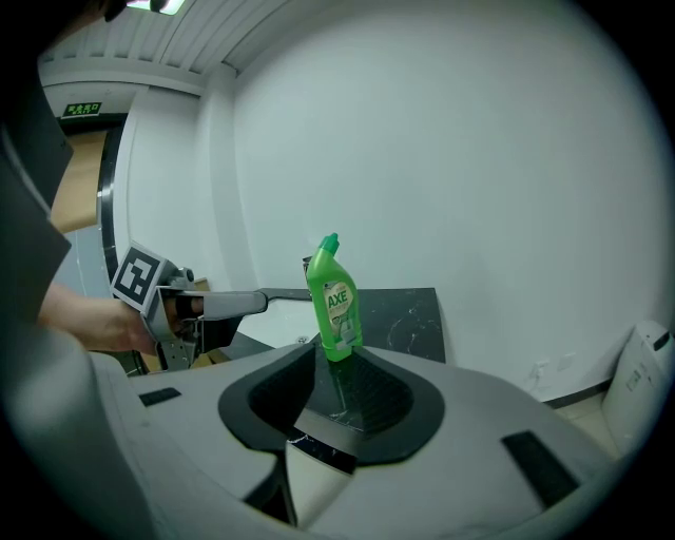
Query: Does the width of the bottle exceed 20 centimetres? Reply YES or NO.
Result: NO
